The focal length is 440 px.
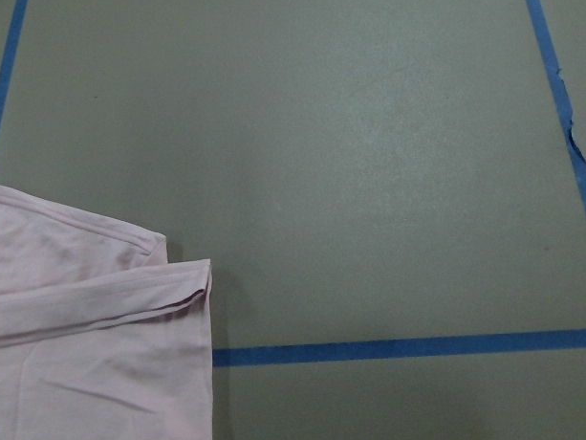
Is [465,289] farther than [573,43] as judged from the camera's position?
No

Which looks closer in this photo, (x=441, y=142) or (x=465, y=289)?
(x=465, y=289)

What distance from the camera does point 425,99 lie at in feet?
0.99

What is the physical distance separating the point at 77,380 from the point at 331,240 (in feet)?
0.55

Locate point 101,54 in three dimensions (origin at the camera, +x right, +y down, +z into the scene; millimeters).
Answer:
(-143, -125, 332)

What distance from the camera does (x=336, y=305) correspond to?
25.8 centimetres

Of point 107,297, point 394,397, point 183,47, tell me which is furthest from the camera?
point 183,47

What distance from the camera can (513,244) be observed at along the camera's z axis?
26.3 centimetres

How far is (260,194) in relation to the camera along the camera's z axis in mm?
285

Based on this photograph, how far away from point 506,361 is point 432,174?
0.12 metres

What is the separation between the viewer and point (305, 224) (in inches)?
10.87

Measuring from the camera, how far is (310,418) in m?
0.24

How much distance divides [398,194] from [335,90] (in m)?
0.09

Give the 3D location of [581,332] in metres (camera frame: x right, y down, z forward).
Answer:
(0.160, 0.062, 0.244)

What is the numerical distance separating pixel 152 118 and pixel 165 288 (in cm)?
12.3

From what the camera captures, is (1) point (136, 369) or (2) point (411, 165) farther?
(2) point (411, 165)

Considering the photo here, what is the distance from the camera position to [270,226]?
0.911 feet

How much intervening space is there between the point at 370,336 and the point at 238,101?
0.18 m

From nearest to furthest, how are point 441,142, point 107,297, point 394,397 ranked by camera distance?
1. point 394,397
2. point 107,297
3. point 441,142

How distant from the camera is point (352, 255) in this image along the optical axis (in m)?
0.27

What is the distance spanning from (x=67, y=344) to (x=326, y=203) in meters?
0.17

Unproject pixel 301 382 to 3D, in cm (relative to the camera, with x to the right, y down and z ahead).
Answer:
(0.5, 9.0, 24.5)

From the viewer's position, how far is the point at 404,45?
12.50 inches
